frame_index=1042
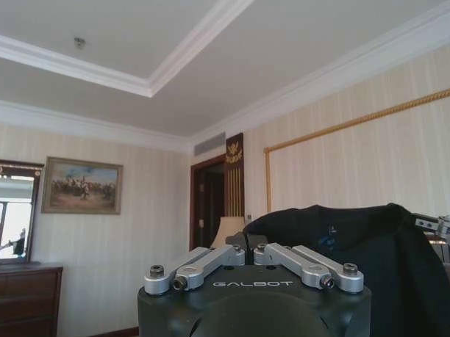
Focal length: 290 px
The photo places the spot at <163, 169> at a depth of 3.9m.
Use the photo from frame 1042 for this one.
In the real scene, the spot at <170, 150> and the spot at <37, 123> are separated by 1.6m, point to point.
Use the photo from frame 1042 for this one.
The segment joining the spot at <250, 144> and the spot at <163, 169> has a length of 1.4m.
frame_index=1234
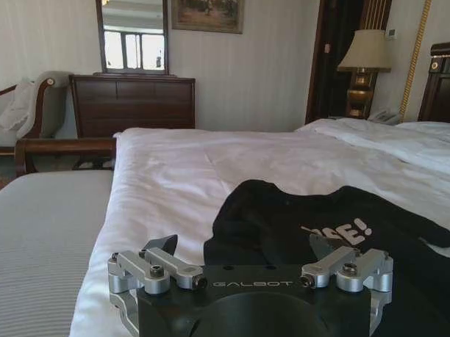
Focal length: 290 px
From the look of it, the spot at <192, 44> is 3.3m from the camera.
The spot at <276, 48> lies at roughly 3.5m from the camera.
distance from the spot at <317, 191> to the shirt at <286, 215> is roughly 0.2m
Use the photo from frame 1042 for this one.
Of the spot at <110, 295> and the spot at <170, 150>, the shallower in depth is the spot at <110, 295>.
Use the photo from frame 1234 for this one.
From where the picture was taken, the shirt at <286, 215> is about 0.6m away.
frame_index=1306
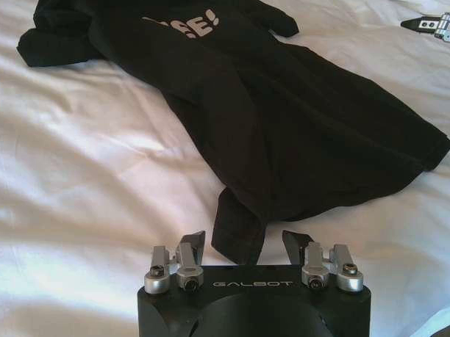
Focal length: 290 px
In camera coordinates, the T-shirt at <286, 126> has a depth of 0.4m.
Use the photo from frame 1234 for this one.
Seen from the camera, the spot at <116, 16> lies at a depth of 3.0m.
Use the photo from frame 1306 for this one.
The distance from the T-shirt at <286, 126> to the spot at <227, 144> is 0.1m.
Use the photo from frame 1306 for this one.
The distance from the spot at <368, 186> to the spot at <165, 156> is 0.2m.
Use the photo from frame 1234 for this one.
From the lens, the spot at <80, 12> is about 2.9m away.
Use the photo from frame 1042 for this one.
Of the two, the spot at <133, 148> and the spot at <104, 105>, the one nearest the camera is the spot at <104, 105>.
